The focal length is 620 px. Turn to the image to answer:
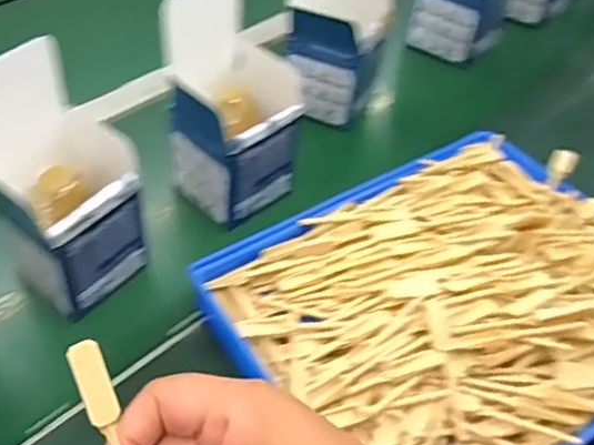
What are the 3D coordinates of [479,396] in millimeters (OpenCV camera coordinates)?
(112, 110, 424)

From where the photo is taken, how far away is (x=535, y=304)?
45.9 cm

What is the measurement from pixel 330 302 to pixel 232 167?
128mm

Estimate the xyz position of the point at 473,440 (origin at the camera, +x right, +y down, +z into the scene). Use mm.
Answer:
(103, 131, 405)

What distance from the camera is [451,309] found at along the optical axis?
44.8cm

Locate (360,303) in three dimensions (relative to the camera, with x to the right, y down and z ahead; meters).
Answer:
(0.043, 0.059, 0.469)

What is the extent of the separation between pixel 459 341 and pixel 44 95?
33.1cm

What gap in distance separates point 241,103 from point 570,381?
1.028ft

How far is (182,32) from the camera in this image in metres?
0.465

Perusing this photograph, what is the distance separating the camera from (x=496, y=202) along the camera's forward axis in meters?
0.532

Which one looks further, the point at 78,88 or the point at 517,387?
the point at 78,88

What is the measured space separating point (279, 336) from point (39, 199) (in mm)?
196

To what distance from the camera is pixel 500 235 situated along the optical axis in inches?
19.64

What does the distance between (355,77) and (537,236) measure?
0.731 feet

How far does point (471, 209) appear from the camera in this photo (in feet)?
1.717

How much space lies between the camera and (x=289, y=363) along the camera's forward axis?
0.428 meters

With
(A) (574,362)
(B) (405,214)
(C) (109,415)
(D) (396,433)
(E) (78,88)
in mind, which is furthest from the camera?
(E) (78,88)

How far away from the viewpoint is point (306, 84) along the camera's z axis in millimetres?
638

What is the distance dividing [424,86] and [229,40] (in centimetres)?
35.0

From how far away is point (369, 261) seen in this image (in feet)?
1.599

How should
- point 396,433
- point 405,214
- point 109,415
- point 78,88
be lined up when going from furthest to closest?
point 78,88, point 405,214, point 396,433, point 109,415

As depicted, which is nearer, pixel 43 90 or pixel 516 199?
pixel 43 90

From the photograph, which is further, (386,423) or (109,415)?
(386,423)
